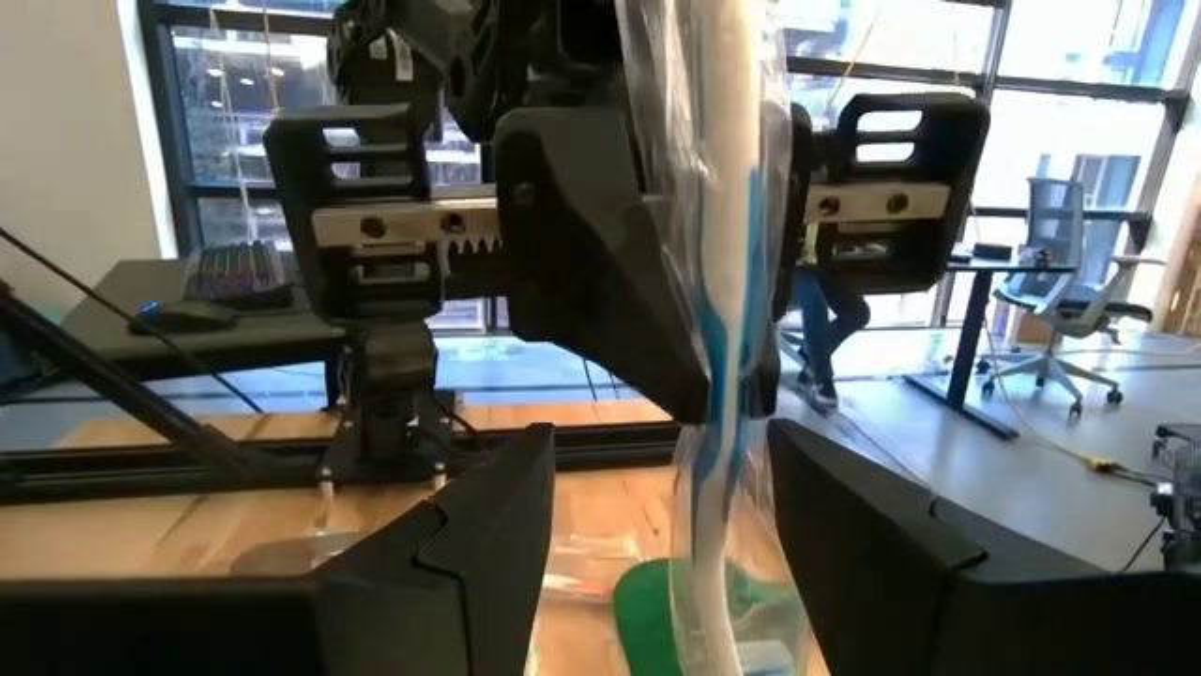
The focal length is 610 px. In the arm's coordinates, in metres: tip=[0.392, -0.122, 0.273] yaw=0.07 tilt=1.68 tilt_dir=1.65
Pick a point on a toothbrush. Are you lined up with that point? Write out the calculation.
Toothbrush: pixel (723, 338)
Going straight down, the gripper lands at: (670, 441)
Error right in the image: about 0.007 m
Error up in the image: about -0.004 m
Image right, in the arm's axes = (cos(yaw), sin(yaw)) = (cos(0.07), sin(0.07)) = (0.998, 0.070)
Image up, in the arm's axes = (-sin(yaw), cos(yaw)) = (-0.070, 0.998)
Move = error right * image right + error up * image up = 0.007 * (0.998, 0.070) + (-0.004) * (-0.070, 0.998) = (0.007, -0.004) m
Goal = tip + move = (0.392, -0.122) + (0.007, -0.004) = (0.399, -0.126) m
Distance to move = sqrt(0.007^2 + (-0.004)^2) = 0.008 m
Lined up (within 0.02 m)? 0.008 < 0.02, so yes
